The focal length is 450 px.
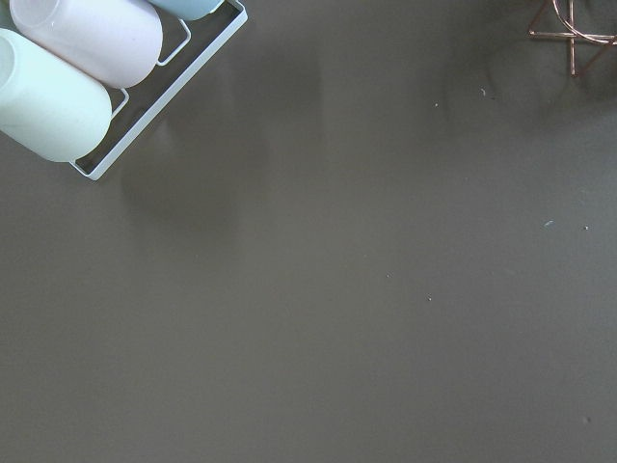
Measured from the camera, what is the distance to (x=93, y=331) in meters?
0.415

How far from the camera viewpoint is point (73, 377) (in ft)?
1.340

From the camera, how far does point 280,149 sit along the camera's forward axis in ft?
1.416

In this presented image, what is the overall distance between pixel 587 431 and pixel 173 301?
1.230 ft

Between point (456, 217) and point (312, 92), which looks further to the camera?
point (312, 92)

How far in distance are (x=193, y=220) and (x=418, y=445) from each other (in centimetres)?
28.3

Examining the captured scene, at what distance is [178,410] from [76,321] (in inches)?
5.01

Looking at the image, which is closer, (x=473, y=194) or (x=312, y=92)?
(x=473, y=194)

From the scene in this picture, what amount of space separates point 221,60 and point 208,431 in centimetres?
35.3

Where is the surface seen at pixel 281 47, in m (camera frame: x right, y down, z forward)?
(-0.027, -0.187, 0.449)

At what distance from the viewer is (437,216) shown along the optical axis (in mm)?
410

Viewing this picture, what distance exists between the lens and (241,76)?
0.447 m

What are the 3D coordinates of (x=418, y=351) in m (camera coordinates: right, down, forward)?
(0.096, 0.103, 0.392)

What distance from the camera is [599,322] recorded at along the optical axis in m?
0.386

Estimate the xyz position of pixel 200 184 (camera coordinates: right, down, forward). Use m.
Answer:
(-0.105, -0.048, 0.431)

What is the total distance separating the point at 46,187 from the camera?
441mm

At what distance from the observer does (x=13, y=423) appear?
405mm

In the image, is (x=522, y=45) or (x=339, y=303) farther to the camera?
(x=522, y=45)

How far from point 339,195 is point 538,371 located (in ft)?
0.756

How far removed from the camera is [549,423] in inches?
14.76

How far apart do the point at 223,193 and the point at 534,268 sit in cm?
29.2
